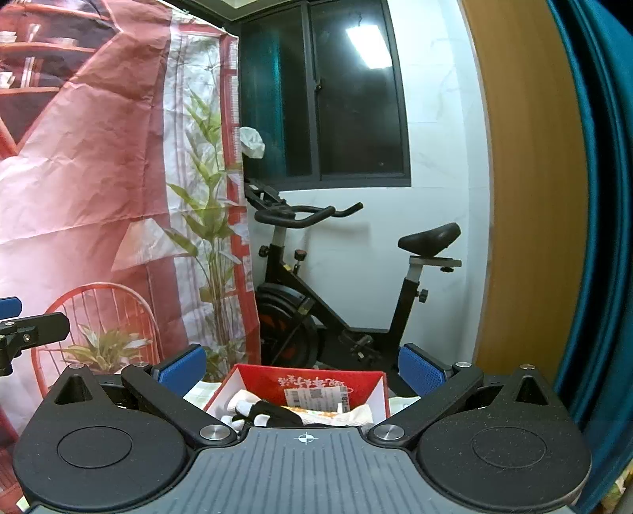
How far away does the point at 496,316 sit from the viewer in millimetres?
666

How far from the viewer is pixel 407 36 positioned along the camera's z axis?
1.03m

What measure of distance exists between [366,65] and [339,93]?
227mm

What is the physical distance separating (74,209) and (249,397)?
22.98 inches

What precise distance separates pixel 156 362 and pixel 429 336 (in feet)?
4.01

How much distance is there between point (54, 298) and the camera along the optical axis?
1.639ft

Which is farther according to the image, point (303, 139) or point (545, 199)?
point (303, 139)

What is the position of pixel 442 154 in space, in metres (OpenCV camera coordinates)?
(0.626, -0.549, 1.140)

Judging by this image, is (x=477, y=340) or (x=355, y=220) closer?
(x=477, y=340)

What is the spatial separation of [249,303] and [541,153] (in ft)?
3.81

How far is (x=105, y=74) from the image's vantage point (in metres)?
0.51

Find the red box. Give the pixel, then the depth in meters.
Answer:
[316,381], 0.566 meters

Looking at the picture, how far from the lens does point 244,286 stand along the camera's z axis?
1182mm

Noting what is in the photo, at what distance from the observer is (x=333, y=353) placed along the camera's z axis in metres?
1.32

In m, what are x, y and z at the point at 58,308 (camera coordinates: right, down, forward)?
(-0.563, 0.074, 0.508)

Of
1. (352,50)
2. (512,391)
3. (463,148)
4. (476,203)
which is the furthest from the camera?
(352,50)

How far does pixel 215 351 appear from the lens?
104.3cm

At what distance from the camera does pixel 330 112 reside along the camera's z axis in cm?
143.1
